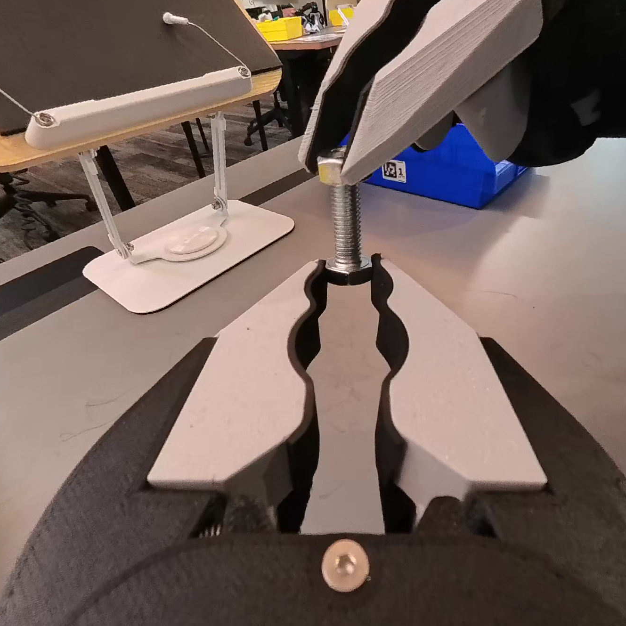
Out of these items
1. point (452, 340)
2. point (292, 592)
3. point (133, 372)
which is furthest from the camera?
point (133, 372)

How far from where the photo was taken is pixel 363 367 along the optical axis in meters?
0.30

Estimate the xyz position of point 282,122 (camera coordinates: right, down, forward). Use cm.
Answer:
(-23.2, -164.7, 326.5)

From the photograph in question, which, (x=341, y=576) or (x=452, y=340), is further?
(x=452, y=340)

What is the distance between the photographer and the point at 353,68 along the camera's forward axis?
0.12m

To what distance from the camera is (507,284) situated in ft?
1.15

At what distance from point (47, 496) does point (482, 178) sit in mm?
495

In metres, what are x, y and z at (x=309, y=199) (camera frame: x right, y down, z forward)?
(-0.001, -0.169, 0.563)

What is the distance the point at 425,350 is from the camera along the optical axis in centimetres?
8.8

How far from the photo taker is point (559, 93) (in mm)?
148

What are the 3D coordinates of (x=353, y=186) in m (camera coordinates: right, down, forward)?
(0.014, -0.040, 0.119)

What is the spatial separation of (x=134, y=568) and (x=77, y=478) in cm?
2.3

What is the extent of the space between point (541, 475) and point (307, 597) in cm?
4.2

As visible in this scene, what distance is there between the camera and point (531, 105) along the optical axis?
0.15 metres

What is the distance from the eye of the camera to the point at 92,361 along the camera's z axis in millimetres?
361

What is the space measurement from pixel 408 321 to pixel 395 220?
40.3cm

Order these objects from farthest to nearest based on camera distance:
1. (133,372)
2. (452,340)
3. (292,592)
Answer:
(133,372), (452,340), (292,592)

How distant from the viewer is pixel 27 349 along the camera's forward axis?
38.8 centimetres

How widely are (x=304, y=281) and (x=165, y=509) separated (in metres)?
0.07

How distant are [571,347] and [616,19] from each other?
0.22 m

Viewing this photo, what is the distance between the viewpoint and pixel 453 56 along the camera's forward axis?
9.3 cm

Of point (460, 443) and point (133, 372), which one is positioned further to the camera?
point (133, 372)
